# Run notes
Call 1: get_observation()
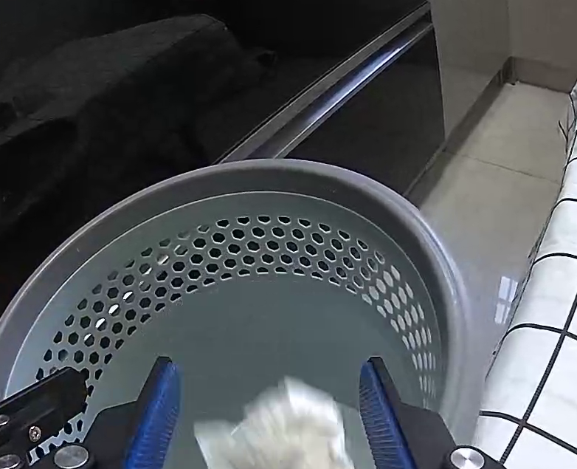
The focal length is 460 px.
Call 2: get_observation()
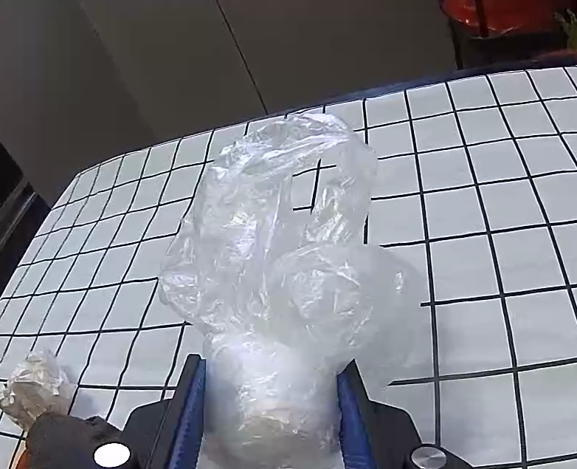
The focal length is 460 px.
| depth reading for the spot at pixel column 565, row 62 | 36.1 cm |
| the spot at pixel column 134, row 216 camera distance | 41.4 cm |
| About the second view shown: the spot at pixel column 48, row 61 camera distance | 90.7 cm |
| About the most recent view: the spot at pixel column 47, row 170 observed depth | 88.0 cm |
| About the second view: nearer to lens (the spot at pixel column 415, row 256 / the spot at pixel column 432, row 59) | the spot at pixel column 415, row 256 |
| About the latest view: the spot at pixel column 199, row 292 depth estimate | 14.6 cm |
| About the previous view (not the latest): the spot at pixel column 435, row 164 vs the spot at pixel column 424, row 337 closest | the spot at pixel column 424, row 337 |
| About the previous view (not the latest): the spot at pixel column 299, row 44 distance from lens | 47.2 cm |
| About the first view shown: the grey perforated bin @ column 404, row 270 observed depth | 22.5 cm |
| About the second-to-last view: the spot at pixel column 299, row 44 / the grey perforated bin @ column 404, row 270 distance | 33.9 cm |
